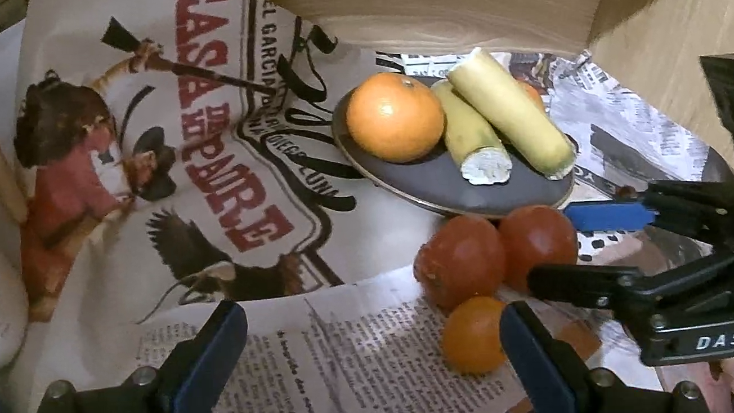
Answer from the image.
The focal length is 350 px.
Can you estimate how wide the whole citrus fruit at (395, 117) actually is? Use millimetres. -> My estimate is 65mm.
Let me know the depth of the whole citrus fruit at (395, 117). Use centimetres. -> The depth is 20.8cm.
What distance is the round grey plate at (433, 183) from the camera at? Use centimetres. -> Around 22.9cm.
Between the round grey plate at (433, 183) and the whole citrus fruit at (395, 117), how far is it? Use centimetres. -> I'd say 5.2cm.
